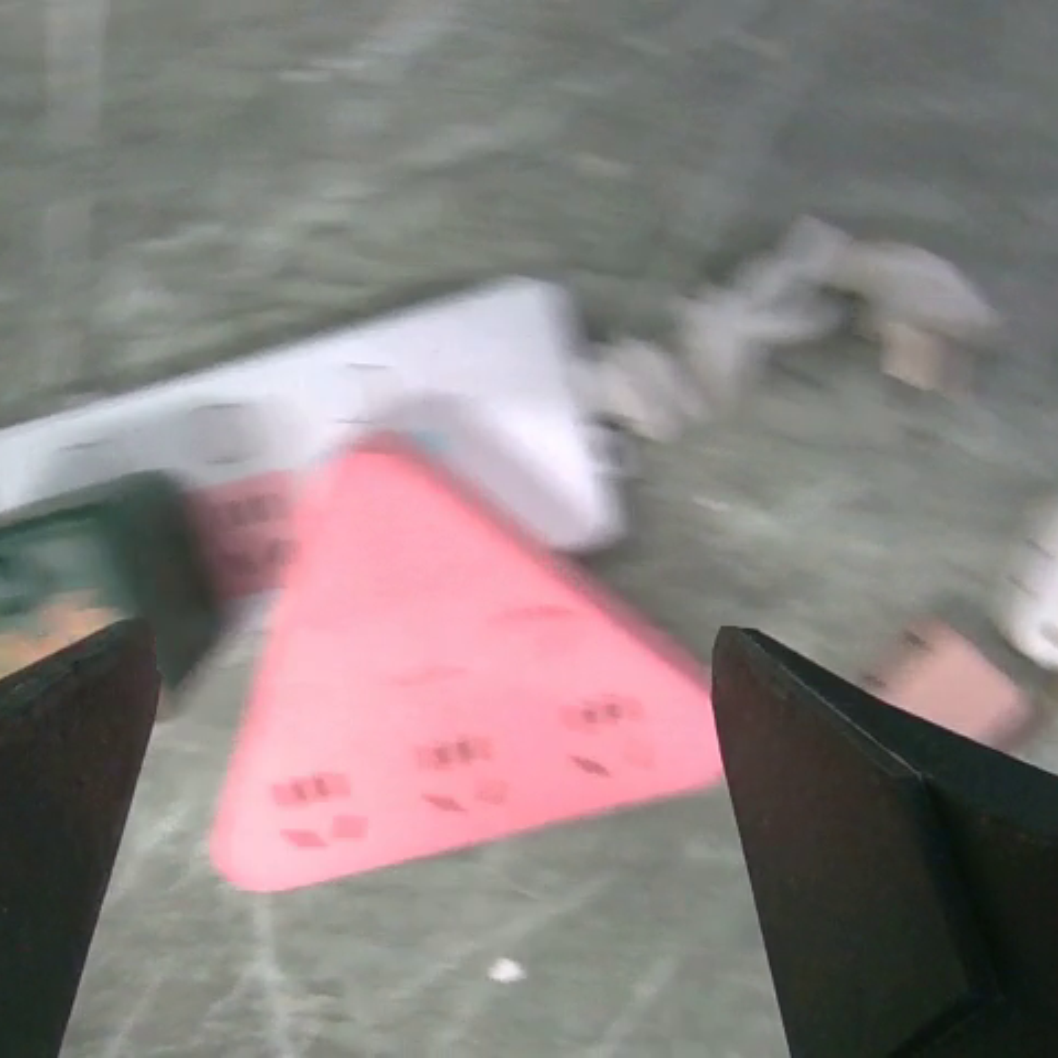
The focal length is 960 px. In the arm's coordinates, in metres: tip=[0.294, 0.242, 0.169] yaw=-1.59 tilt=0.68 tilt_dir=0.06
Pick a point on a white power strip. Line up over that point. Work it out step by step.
White power strip: pixel (239, 424)
Going straight down, the gripper lands at: (481, 523)
Error right in the image ≈ -0.071 m
Error up in the image ≈ 0.023 m
Image right, in the arm's axes = (cos(yaw), sin(yaw)) = (cos(-1.59), sin(-1.59)) = (-0.019, -1.000)
Image up, in the arm's axes = (-sin(yaw), cos(yaw)) = (1.000, -0.019)
Move = error right * image right + error up * image up = -0.071 * (-0.019, -1.000) + 0.023 * (1.000, -0.019) = (0.024, 0.071) m
New position = tip + move = (0.294, 0.242) + (0.024, 0.071) = (0.318, 0.313) m
Distance to move = sqrt(0.024^2 + 0.071^2) = 0.075 m
Lined up already (within 0.02 m)? 0.075 >= 0.02, so no
